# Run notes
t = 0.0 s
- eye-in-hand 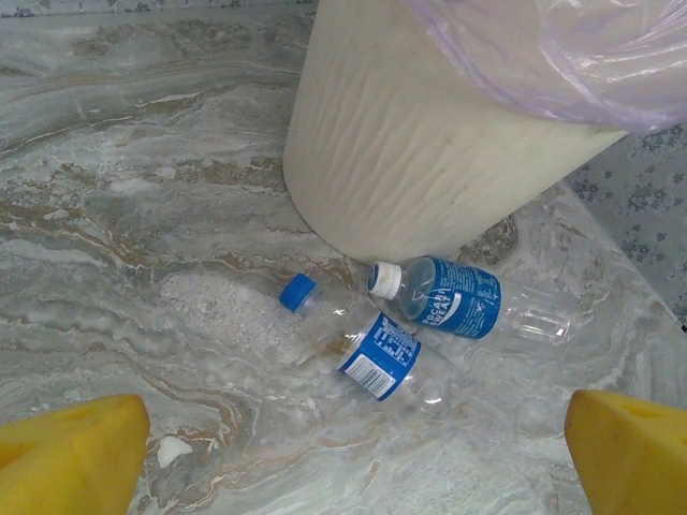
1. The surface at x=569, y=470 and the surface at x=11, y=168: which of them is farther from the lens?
The surface at x=569, y=470.
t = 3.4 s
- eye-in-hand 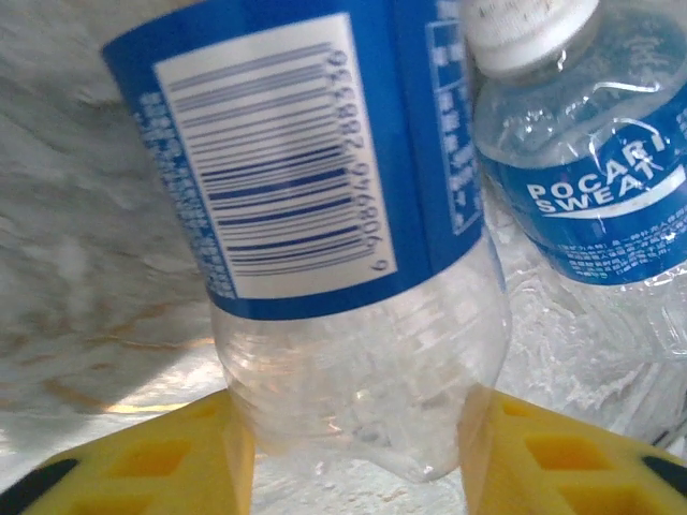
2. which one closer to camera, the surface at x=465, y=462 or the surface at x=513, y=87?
The surface at x=465, y=462.
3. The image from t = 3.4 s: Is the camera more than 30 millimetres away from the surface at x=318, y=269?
Yes.
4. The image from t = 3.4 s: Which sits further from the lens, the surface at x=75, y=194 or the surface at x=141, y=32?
The surface at x=75, y=194.
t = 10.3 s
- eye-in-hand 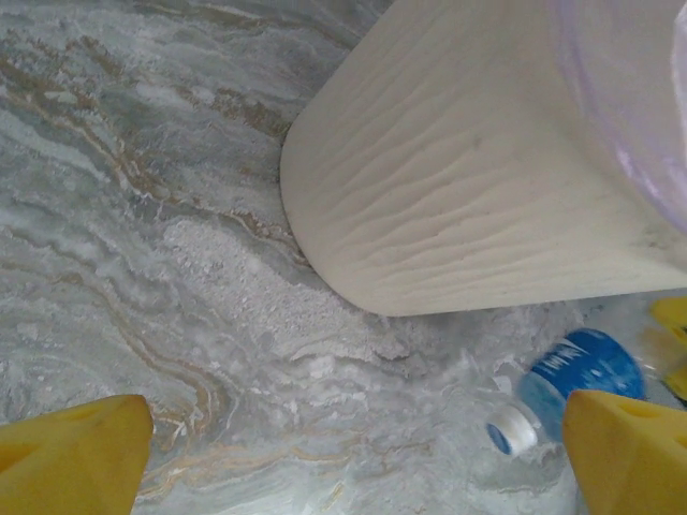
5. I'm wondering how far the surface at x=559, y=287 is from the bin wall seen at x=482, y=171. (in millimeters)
83 millimetres.
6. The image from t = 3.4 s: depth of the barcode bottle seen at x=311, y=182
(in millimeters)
59 millimetres.
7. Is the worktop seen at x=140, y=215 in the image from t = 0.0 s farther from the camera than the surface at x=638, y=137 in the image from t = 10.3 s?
Yes.
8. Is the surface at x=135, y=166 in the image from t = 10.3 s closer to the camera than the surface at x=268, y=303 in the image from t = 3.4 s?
No.
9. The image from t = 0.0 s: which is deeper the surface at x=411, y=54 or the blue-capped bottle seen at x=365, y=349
The blue-capped bottle seen at x=365, y=349.
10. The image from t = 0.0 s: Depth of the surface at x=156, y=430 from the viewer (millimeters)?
289 millimetres.
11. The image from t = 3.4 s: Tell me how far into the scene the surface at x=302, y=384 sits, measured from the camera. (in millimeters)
75 millimetres.
